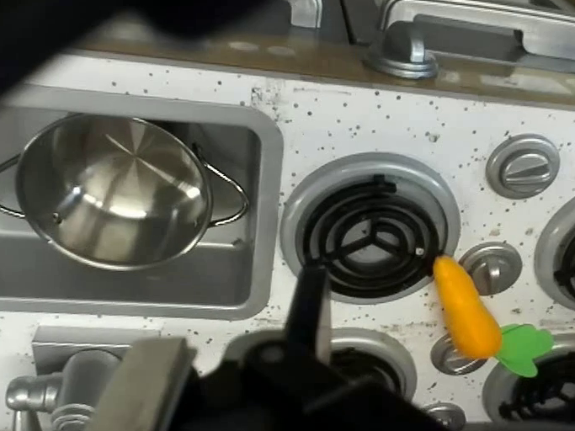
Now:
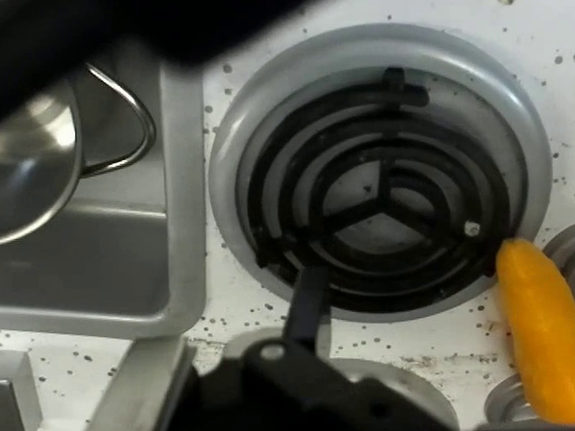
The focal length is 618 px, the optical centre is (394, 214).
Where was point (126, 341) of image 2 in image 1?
[221, 321]
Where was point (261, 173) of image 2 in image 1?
[310, 226]
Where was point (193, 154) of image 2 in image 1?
[272, 217]
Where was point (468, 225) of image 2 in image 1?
[417, 249]
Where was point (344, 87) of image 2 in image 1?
[353, 181]
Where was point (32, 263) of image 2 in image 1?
[166, 277]
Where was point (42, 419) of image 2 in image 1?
hidden
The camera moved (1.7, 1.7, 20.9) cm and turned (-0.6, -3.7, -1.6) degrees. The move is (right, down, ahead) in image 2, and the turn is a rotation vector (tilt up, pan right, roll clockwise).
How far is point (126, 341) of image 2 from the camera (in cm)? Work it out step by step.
Match in image 1: (221, 321)
Lens distortion: small
Without the rotation = (221, 321) rotated by (0.6, 3.7, 1.6) degrees = (261, 308)
Parallax in x = 261 - 126 = 135 px
Pixels from centre = 261 - 394 = -133 px
Depth = (focal length × move right - pixels from centre × move ahead) / parallax = (618 × 1.7 - (-133) × 20.9) / 135 = (1050.6 - (-2779.7)) / 135 = 3830.3 / 135 = 28.4 cm
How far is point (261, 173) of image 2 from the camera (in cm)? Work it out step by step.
Match in image 1: (310, 226)
Lens distortion: small
Without the rotation = (310, 226) rotated by (0.6, 3.7, 1.6) degrees = (350, 218)
Parallax in x = 350 - 261 = 89 px
Pixels from centre = 350 - 394 = -44 px
Depth = (focal length × move right - pixels from centre × move ahead) / parallax = (618 × 1.7 - (-44) × 20.9) / 89 = (1050.6 - (-919.6)) / 89 = 1970.2 / 89 = 22.1 cm
